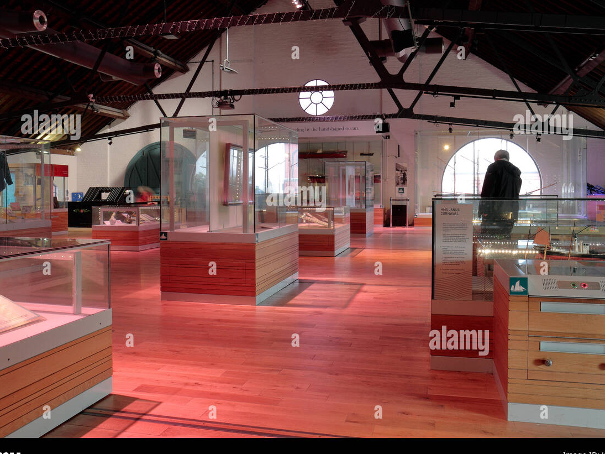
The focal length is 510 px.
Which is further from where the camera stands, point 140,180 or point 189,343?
point 140,180

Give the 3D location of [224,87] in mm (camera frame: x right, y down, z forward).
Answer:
(-3045, -5459, 19778)

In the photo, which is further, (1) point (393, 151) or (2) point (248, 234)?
(1) point (393, 151)

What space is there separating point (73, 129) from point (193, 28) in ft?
43.5

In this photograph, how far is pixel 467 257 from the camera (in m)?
3.60

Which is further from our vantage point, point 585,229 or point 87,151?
point 87,151

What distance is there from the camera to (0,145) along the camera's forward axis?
7.34 meters

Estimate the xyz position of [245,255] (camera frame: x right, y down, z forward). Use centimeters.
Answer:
(-67, 33, 595)

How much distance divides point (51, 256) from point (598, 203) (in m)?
3.51

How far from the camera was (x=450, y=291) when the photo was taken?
366 centimetres

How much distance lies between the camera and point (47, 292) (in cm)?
297

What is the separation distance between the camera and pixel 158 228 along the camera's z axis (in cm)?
1257

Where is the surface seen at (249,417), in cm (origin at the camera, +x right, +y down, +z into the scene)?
(-30, 106, 284)

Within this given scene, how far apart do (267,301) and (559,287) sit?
12.8ft

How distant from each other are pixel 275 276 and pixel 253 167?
1.49 meters

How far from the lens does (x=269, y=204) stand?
6618mm

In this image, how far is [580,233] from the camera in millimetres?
3584

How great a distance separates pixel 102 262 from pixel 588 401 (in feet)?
8.99

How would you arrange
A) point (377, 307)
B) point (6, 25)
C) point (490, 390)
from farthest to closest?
point (6, 25) > point (377, 307) > point (490, 390)

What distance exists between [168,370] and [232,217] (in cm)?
287

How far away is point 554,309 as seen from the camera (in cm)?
277

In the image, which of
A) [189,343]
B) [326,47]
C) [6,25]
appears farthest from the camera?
[326,47]

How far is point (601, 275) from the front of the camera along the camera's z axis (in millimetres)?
2797
